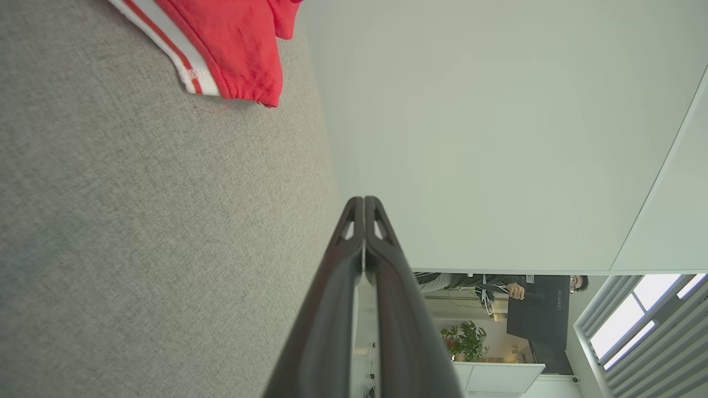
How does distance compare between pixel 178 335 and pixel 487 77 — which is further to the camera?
pixel 487 77

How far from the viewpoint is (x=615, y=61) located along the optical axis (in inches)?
20.95

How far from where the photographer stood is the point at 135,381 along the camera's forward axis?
0.427ft

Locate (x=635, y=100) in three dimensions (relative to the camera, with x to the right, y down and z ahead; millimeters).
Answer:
(627, -199, 564)

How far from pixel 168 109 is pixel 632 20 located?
31.11 inches

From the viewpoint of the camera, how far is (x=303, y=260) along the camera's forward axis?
0.293 metres

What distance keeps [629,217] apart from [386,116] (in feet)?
2.455

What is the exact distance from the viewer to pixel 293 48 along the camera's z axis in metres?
0.289

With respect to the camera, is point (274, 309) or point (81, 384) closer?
point (81, 384)

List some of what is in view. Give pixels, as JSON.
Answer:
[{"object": "person", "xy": [516, 292]}]

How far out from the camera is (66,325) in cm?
10.2

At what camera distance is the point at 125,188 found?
12.0cm

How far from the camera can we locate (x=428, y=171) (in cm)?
76.0

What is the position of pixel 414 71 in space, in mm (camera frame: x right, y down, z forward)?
(140, -276, 618)

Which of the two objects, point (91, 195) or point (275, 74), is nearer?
point (91, 195)

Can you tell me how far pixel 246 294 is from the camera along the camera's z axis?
0.202 metres

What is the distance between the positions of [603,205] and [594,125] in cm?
27.0

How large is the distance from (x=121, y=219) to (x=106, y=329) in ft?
0.166
